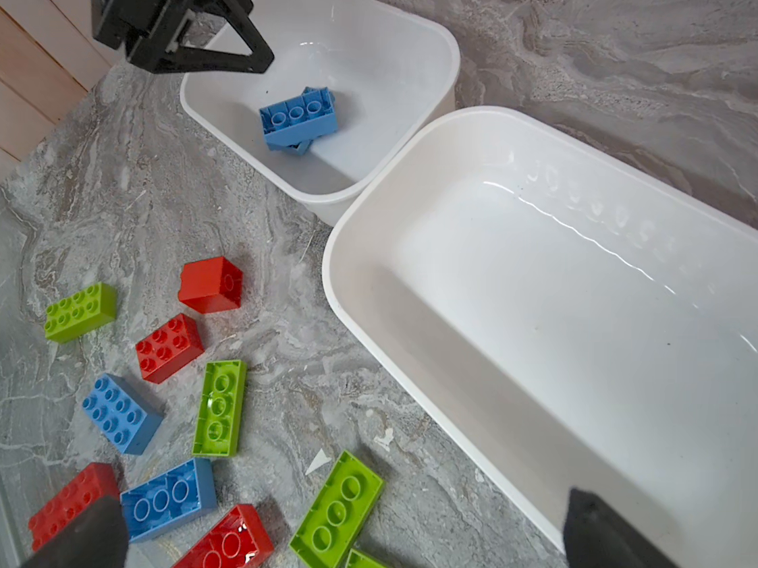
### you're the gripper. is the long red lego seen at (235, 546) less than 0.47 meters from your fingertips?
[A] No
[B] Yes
B

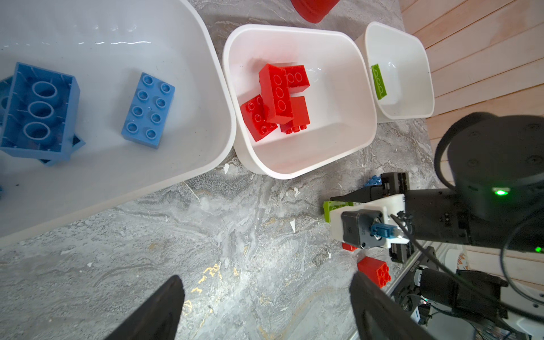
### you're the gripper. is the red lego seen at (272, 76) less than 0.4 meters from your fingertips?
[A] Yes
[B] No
A

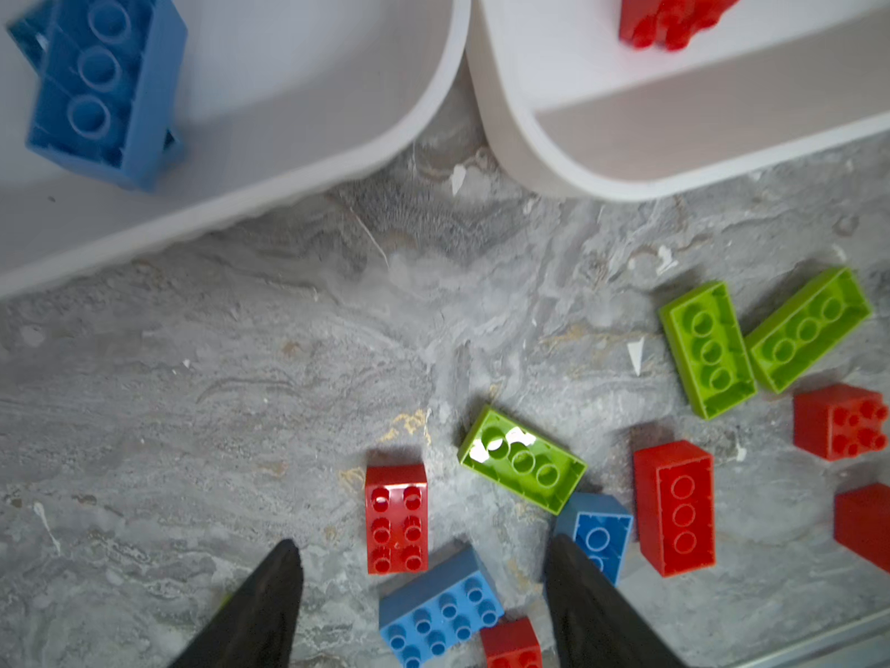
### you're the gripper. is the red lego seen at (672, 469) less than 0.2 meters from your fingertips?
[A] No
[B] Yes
B

